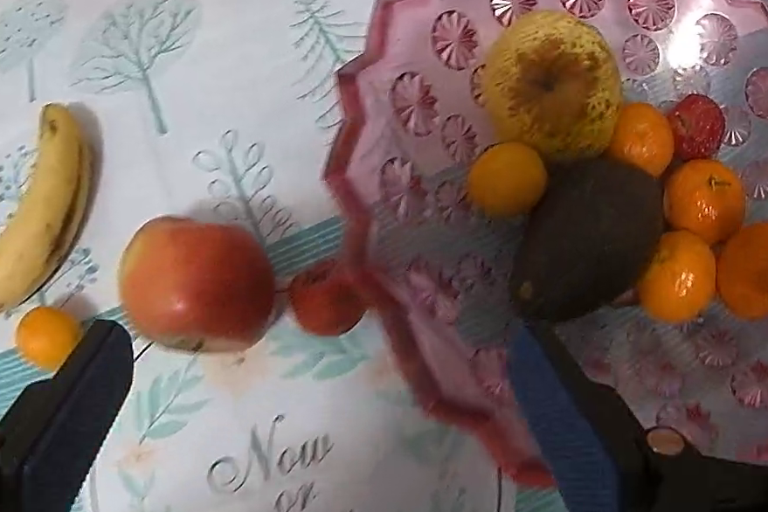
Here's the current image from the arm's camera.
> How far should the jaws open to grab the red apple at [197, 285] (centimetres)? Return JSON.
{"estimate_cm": 6.6}
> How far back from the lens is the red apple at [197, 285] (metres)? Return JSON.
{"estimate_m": 0.200}
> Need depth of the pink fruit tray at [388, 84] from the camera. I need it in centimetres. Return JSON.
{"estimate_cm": 22.6}
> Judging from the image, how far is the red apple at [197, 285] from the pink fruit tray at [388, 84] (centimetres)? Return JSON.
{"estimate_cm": 11.4}
